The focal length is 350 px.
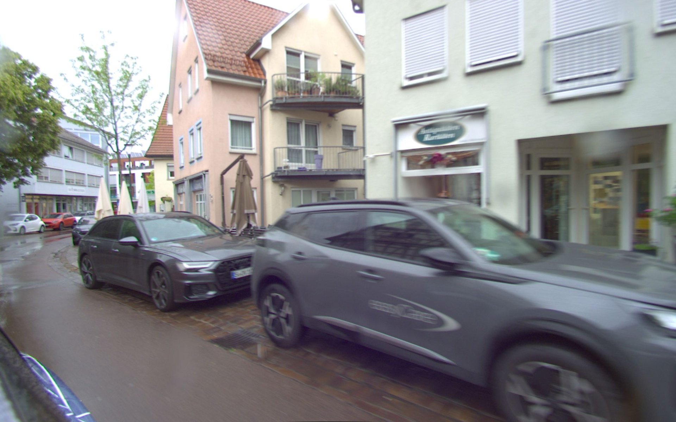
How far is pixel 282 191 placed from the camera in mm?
13846

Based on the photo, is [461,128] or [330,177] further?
[330,177]

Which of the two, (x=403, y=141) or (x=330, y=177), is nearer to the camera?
(x=403, y=141)

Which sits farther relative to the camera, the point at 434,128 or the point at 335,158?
the point at 335,158

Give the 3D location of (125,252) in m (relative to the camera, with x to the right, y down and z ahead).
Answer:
(-3.51, 0.71, 5.95)

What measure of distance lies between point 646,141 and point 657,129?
0.95ft

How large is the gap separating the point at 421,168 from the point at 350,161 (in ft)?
27.8

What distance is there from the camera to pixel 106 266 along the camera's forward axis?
21.2ft

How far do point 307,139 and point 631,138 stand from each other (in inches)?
432

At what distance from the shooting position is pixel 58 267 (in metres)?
10.8

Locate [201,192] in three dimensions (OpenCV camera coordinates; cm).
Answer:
(-564, -71, 1510)

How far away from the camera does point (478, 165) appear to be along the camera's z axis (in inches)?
267

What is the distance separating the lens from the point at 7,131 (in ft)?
73.3

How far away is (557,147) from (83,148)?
48034mm

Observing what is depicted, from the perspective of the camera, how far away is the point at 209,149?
528 inches

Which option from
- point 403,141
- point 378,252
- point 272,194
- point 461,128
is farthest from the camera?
point 272,194

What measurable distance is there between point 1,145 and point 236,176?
1515 cm

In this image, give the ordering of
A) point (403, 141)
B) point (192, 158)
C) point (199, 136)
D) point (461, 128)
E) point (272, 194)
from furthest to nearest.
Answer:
point (192, 158), point (199, 136), point (272, 194), point (403, 141), point (461, 128)

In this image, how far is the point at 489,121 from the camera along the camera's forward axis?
21.5 ft

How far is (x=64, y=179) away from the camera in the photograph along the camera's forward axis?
37.9m

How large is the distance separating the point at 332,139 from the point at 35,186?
107ft

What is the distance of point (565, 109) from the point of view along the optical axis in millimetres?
5914

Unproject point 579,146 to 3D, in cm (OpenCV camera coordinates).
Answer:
(546, -137, 776)
